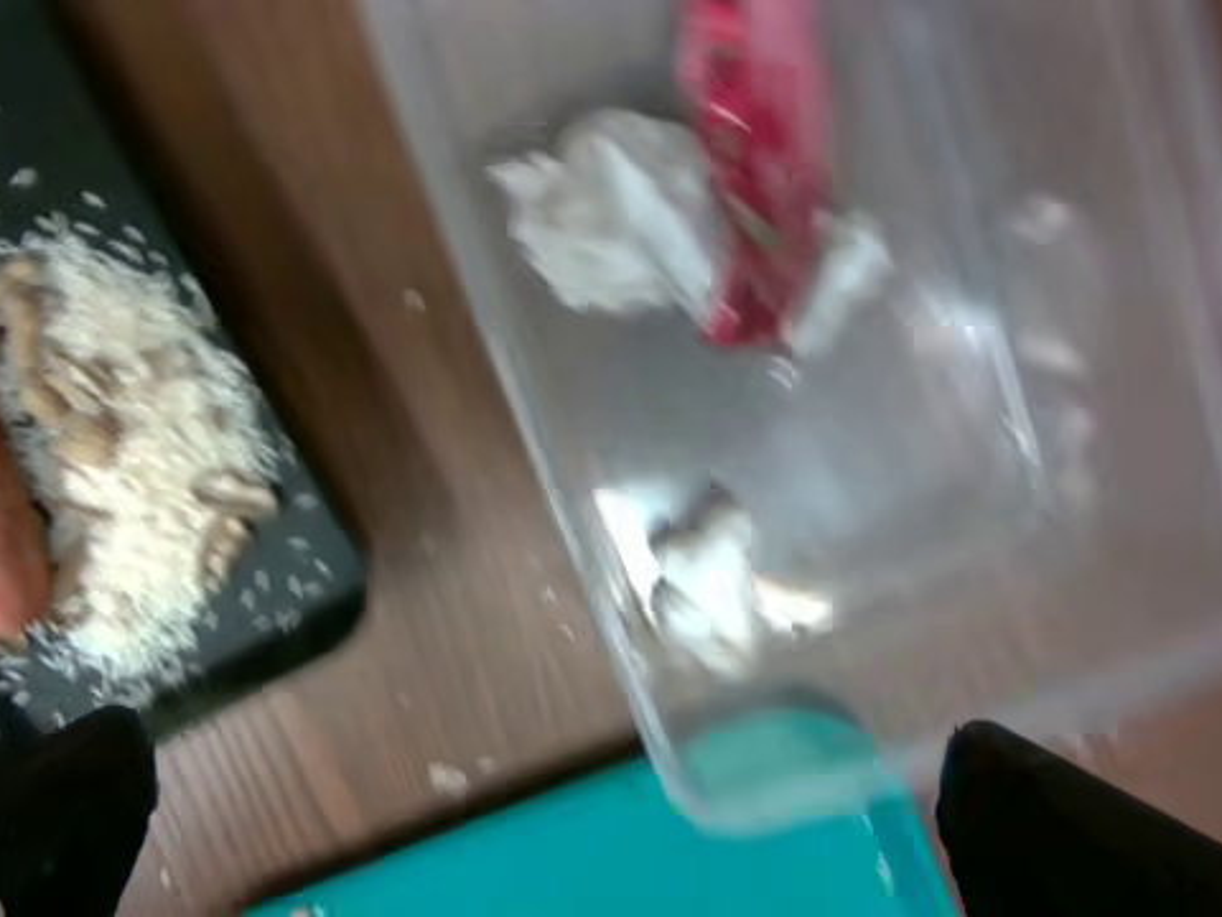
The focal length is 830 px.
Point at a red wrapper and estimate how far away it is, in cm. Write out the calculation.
Pixel: (754, 128)
Endpoints: (710, 173), (827, 165)
Size in pixels = sqrt((827 - 710)^2 + (173 - 165)^2) = 117 px
Physical size ≈ 3.5 cm
Depth = focal length * physical size / size in pixels = 830 * 3.5 / 117 = 24.8 cm
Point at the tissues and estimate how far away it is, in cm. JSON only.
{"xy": [599, 217], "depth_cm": 26.3}
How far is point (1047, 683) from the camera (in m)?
0.330
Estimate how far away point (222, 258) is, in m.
0.301
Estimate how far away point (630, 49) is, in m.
0.294
